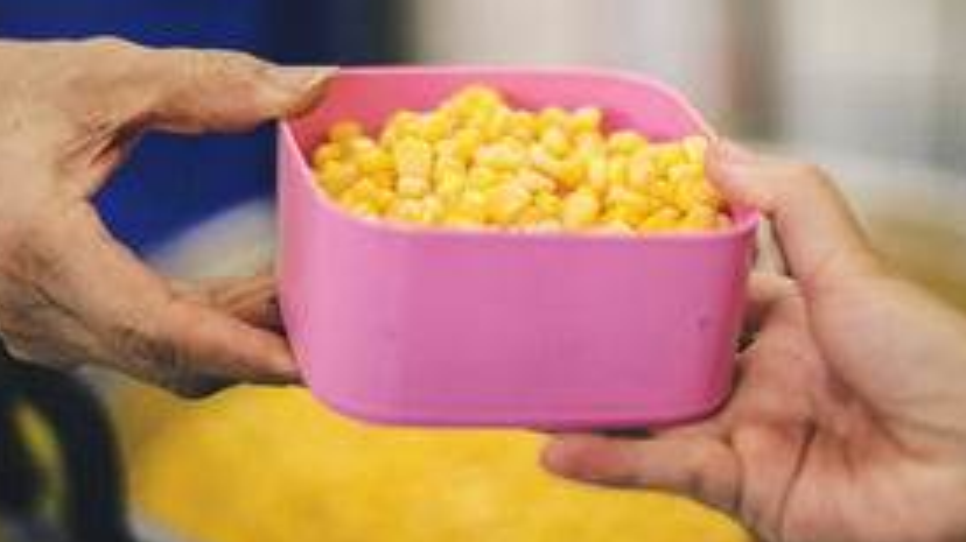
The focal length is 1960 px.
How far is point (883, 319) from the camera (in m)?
0.59
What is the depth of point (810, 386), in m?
0.61
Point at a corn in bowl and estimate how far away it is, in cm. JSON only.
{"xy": [516, 169], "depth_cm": 56.9}
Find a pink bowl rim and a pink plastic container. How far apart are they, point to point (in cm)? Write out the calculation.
Pink bowl rim: at (505, 232), depth: about 51.9 cm
Pink plastic container: at (505, 284), depth: about 52.7 cm
Difference in the image plane: about 1.4 cm
Depth difference = 52.7 - 51.9 = 0.8 cm
Total distance = sqrt(difference in the image plane^2 + depth difference^2) = sqrt(1.4^2 + 0.8^2) = 1.6 cm
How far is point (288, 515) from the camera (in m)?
0.95
